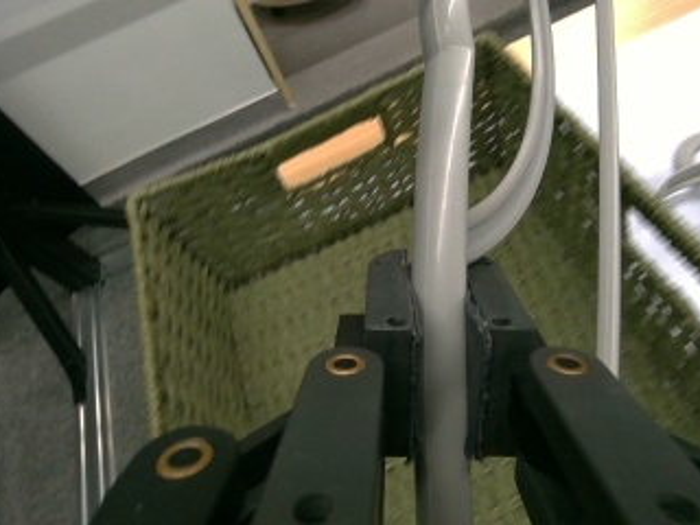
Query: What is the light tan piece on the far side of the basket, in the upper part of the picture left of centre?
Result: It is a wooden handle.
Query: Report the depth value at the basket at column 200, row 318. Answer in cm.
Result: 32.3 cm
Query: what is distance of point column 644, row 197 to the camera
Answer in cm.
Result: 21.3 cm
Query: Determine the distance from the basket at column 200, row 318 to point column 73, row 316. Answer in cm.
Result: 121.3 cm
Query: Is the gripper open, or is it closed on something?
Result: Closed on something
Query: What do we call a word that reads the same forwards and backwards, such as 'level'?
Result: It is called a palindrome.
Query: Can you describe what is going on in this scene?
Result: A dark gripper is holding a grey tube or cable above a green woven basket. The basket has a light wooden handle on its far side. Around it are a grey floor, a pale panel and some black and metal parts on the left.
